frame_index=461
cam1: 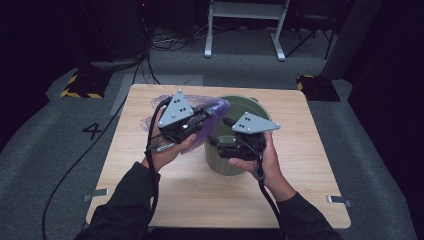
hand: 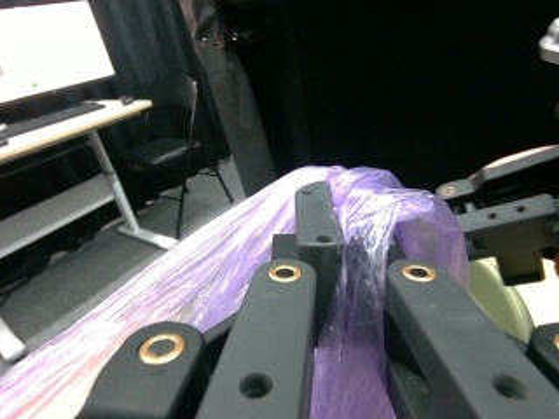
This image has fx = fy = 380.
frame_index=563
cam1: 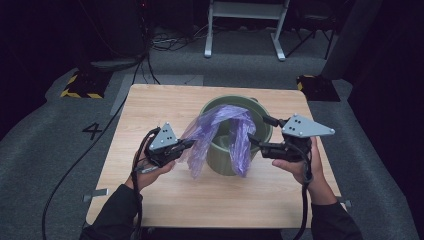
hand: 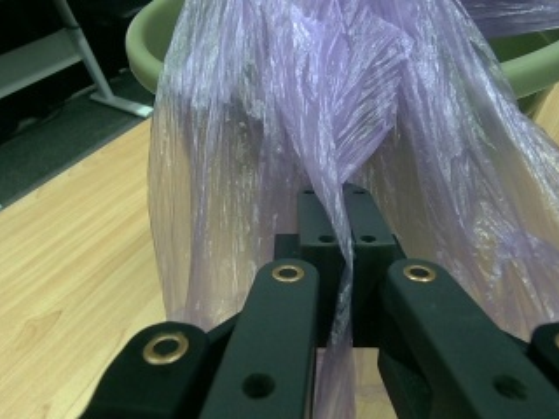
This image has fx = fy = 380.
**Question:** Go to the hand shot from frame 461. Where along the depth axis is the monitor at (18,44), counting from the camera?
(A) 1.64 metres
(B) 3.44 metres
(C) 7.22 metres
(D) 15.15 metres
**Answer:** A

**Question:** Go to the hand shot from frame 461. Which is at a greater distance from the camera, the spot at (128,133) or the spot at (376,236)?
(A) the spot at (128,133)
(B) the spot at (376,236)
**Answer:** A

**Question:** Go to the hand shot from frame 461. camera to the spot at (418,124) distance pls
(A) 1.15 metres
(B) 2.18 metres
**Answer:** A

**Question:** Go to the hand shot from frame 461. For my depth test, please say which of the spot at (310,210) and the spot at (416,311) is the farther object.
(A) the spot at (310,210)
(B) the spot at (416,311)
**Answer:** A

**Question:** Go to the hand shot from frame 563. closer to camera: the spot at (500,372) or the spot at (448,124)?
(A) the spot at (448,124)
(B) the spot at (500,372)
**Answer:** B

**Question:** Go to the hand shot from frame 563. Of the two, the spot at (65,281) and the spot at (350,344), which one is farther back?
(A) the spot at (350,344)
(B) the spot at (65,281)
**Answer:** B

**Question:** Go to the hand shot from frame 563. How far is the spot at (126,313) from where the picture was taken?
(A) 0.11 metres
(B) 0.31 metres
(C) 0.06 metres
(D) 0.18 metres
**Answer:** B

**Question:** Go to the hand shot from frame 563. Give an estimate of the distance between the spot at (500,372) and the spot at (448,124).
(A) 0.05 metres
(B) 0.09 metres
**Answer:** B

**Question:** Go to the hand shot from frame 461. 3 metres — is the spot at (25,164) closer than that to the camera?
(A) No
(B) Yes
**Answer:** B

